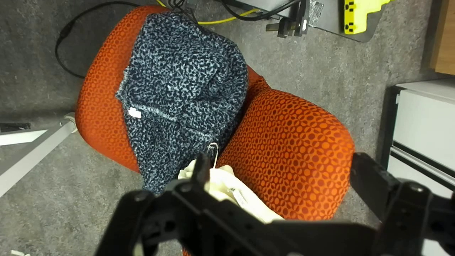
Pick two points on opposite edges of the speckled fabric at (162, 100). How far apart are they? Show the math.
Actual size ≈ 36.0 cm
Edges: (120, 85), (235, 128)
Size in pixels = √((235 − 120)² + (128 − 85)²) = 123 px
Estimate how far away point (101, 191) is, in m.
1.466
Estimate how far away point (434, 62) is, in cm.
140.0
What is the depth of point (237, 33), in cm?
127.2
